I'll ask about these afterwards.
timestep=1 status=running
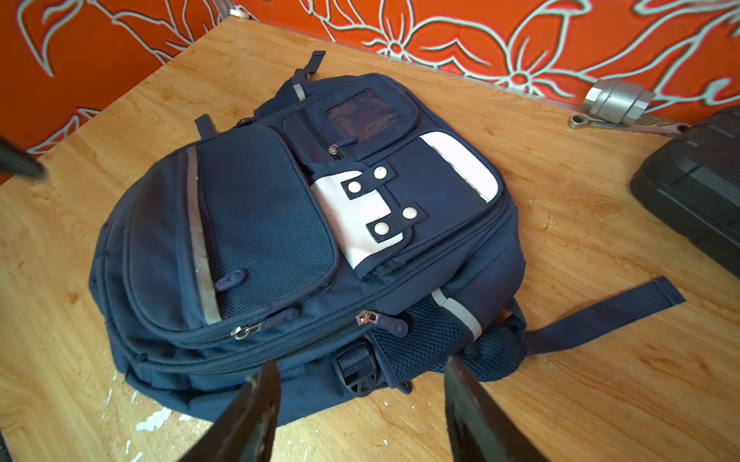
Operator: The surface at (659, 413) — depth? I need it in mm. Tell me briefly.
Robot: Depth: 218 millimetres.
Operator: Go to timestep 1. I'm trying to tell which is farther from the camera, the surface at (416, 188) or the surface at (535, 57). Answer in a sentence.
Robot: I think the surface at (535, 57).
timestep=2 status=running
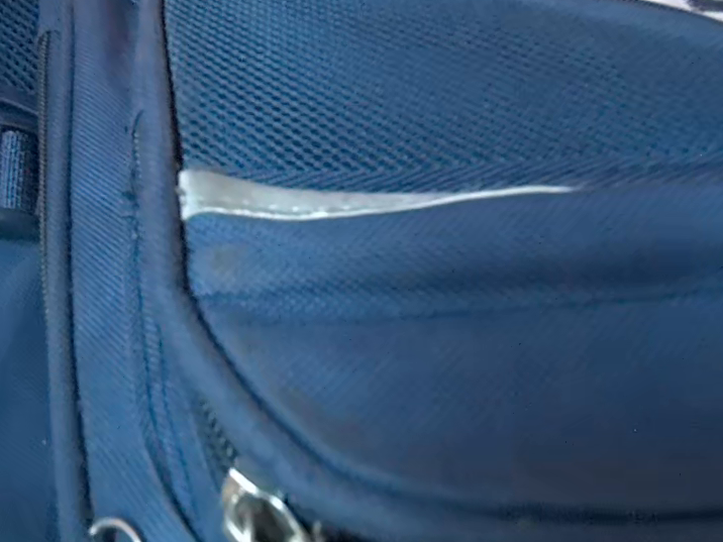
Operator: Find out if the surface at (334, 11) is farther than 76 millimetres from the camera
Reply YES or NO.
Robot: YES
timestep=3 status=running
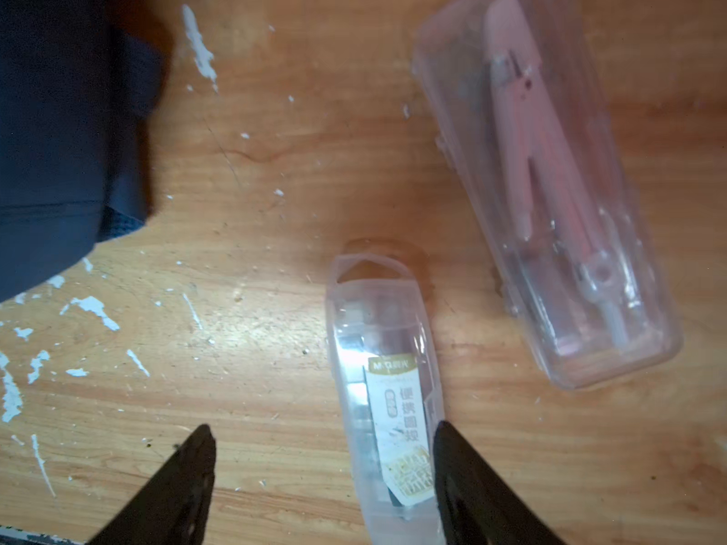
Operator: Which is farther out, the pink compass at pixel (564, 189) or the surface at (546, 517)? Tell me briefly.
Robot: The surface at (546, 517), I'd say.
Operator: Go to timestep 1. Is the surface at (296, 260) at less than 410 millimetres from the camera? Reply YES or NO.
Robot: YES
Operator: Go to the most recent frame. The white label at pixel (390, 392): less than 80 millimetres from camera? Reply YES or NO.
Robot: NO
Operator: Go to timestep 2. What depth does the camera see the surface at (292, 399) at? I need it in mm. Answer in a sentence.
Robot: The camera is 100 millimetres from the surface at (292, 399).
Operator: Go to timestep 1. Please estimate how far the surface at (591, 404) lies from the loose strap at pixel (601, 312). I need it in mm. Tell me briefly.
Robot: Best guess: 81 millimetres.
